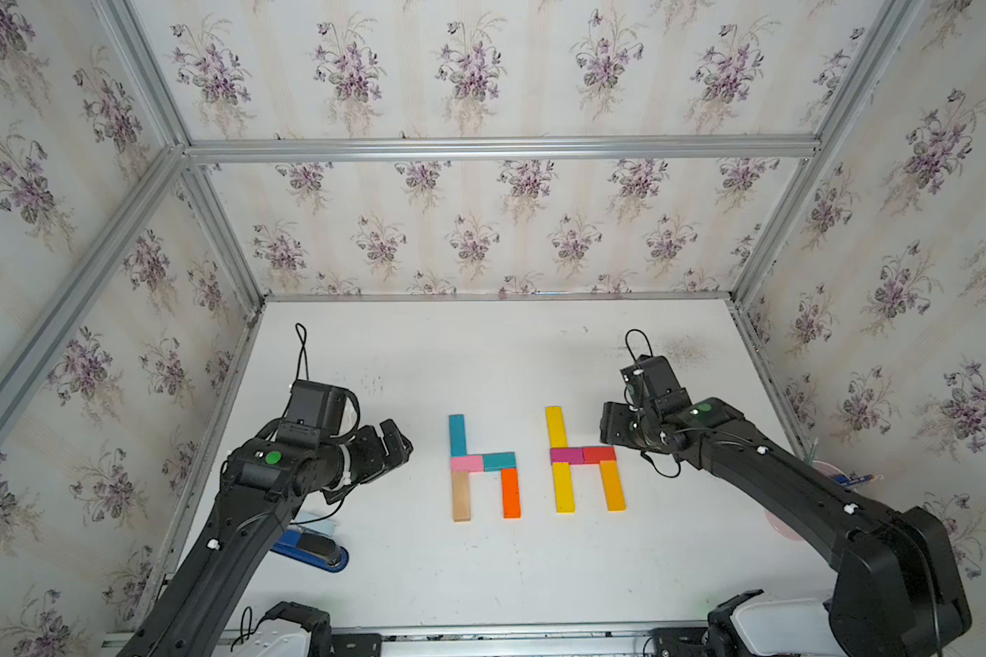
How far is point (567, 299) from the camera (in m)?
1.265
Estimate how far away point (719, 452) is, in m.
0.571
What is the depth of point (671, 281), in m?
1.256
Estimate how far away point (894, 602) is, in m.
0.418
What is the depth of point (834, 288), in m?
0.985
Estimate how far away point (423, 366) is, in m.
1.093
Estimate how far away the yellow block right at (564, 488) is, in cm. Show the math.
Edge pixels: (564, 460), (564, 515)
Actual size ≈ 10.0 cm
Apparent size = 515 - 460 = 55 px
Focal length ≈ 510 px
Depth = focal length * actual size / apparent size = 510 * 10.0 / 55 = 92.7 cm
